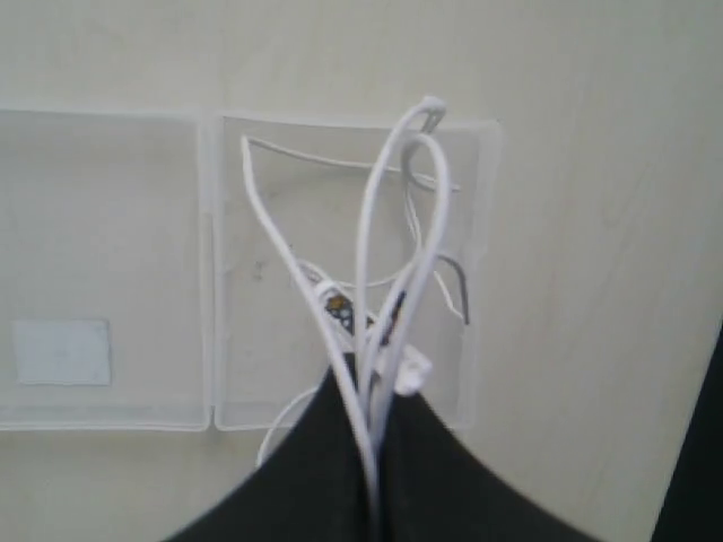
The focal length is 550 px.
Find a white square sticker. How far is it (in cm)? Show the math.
Pixel: (63, 351)
Endpoints: (62, 320), (62, 385)
Size in the image = 385 - 320 = 65 px
Physical size ≈ 2.5 cm
Depth = focal length · physical size / size in the image = 550 · 2.5 / 65 = 21.2 cm
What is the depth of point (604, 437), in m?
0.230
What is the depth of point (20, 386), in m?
0.200
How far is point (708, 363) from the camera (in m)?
0.227
